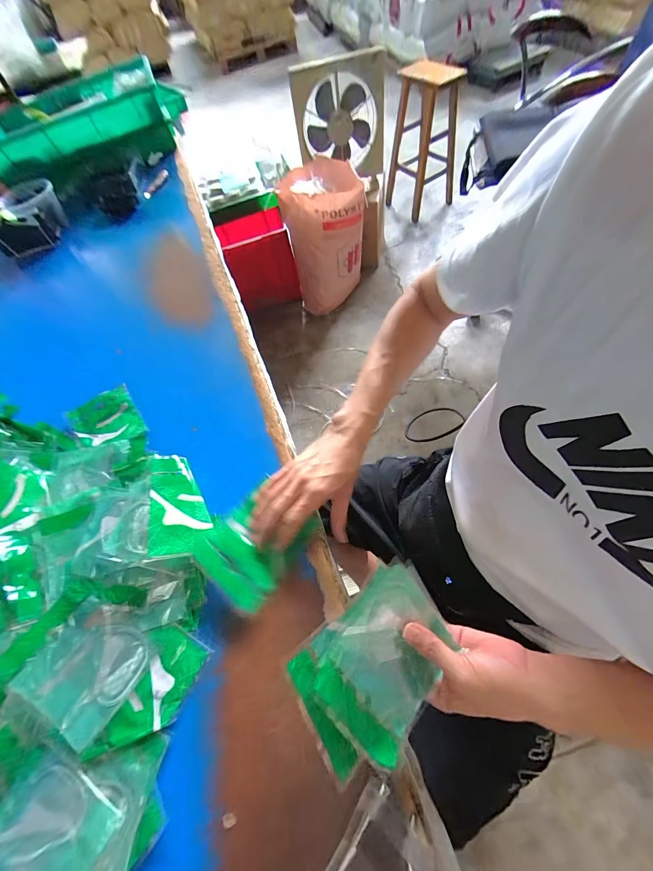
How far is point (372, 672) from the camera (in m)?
0.284
